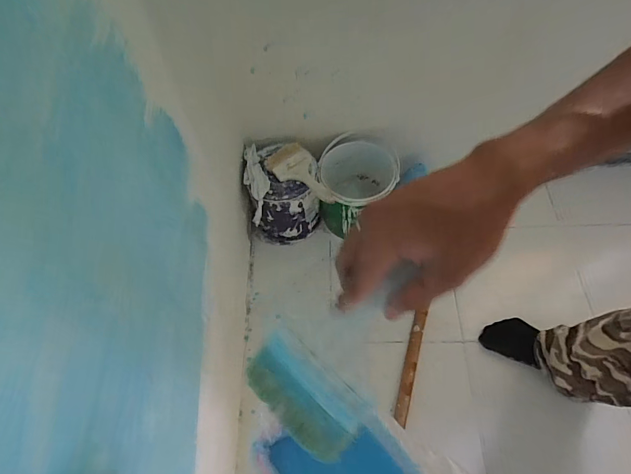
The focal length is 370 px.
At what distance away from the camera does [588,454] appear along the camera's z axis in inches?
28.44

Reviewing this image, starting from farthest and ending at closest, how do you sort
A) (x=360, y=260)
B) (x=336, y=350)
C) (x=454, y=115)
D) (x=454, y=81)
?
(x=454, y=115) → (x=454, y=81) → (x=336, y=350) → (x=360, y=260)

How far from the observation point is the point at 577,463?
0.715 meters

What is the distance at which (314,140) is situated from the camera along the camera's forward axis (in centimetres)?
91.9

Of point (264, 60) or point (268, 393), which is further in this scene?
point (264, 60)

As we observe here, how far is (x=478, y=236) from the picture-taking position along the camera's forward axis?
22.7cm

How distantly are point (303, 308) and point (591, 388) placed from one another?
1.914 ft

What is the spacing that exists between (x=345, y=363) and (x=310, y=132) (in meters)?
0.714

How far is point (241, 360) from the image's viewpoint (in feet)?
2.695

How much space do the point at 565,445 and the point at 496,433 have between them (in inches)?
5.14

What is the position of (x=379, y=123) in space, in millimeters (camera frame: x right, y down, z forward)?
(148, -264, 873)

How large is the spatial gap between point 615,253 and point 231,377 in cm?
124.0

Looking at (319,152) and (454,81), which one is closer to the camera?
(454,81)

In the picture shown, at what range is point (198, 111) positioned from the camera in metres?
0.850

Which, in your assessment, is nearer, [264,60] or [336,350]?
[336,350]

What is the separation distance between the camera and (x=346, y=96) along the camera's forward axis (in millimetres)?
805

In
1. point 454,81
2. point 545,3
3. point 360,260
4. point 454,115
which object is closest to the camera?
point 360,260

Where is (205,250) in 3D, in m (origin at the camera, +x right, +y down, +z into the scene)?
(-0.178, 0.022, 0.588)

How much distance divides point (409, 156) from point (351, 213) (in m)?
0.236

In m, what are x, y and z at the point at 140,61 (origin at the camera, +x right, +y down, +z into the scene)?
(-0.351, -0.350, 0.743)

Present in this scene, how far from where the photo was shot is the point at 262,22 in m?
0.637

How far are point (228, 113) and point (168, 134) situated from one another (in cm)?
42.0

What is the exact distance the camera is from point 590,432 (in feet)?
2.422
